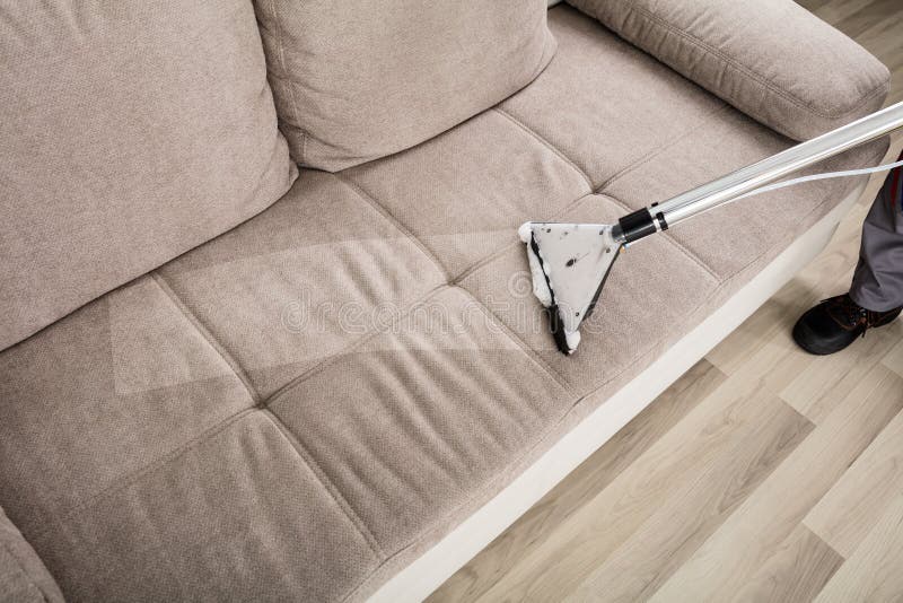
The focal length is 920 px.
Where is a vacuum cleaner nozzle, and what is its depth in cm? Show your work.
Pixel: (569, 272)
Edges: (567, 354), (570, 224)
Apparent size = sqrt((570 - 567)^2 + (354 - 224)^2) = 130 px
Real size: about 25.0 cm
Distance = focal length * real size / apparent size = 920 * 25.0 / 130 = 176.9 cm
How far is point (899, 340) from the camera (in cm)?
238.0
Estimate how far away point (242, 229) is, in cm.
189.6
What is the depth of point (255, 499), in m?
1.562
